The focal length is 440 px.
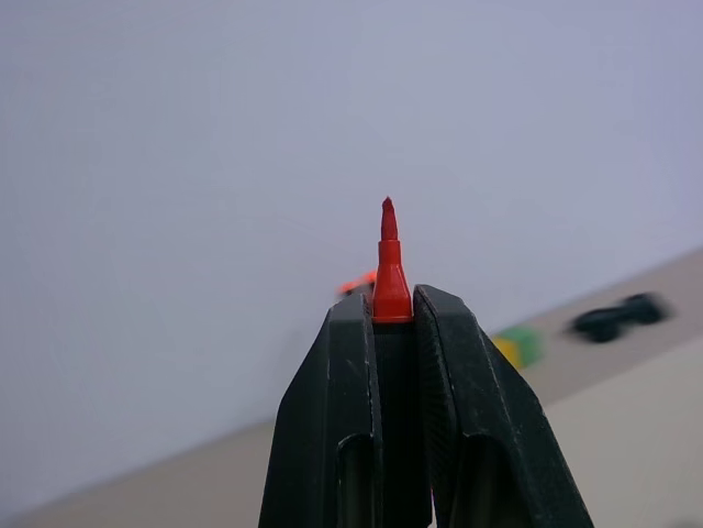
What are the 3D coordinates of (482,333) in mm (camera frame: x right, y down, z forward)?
(22, 12, 75)

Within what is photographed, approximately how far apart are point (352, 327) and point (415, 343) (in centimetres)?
1.5

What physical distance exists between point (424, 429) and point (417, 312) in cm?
2.2

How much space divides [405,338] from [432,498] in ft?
0.093

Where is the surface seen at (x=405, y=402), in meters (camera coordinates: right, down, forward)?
(0.010, 0.025, 0.080)

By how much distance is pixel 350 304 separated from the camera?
0.091 metres

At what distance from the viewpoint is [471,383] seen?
0.210 ft

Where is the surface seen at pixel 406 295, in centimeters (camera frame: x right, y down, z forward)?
(1.1, 0.6, 9.1)

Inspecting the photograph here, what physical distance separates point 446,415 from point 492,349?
1.6 cm

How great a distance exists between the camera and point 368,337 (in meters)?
0.078

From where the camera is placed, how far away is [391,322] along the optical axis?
8.7 centimetres

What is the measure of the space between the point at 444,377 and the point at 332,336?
0.81 inches

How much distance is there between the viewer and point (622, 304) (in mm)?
625

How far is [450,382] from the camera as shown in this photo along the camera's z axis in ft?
0.210

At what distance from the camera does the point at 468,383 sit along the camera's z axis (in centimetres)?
6.4

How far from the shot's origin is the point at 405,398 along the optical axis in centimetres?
8.0

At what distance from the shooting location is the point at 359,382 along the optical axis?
65 mm
